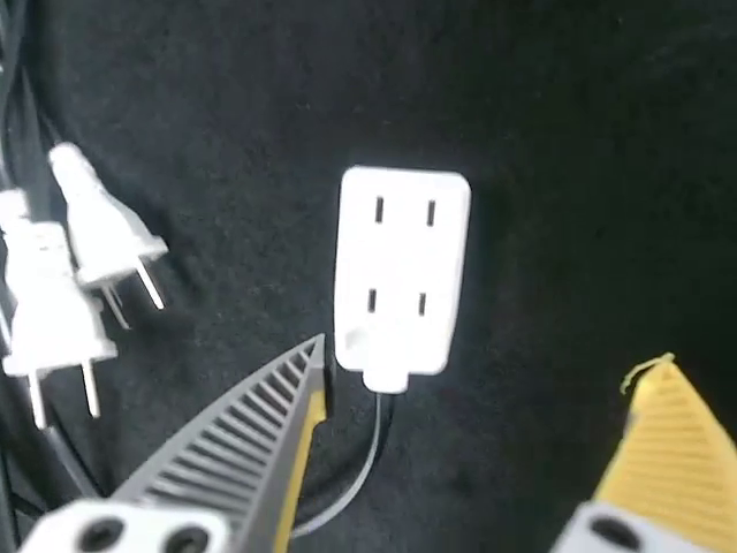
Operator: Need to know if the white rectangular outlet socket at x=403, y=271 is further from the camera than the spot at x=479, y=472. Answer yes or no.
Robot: No
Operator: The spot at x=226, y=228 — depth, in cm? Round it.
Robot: Roughly 15 cm.
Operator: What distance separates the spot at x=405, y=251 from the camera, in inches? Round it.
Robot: It's 5 in away.
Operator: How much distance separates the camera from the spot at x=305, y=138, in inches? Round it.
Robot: About 6 in.
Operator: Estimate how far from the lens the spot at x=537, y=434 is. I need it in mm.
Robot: 148 mm from the camera.
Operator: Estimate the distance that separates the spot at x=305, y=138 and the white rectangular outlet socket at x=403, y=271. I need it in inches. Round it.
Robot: I'd say 2 in.
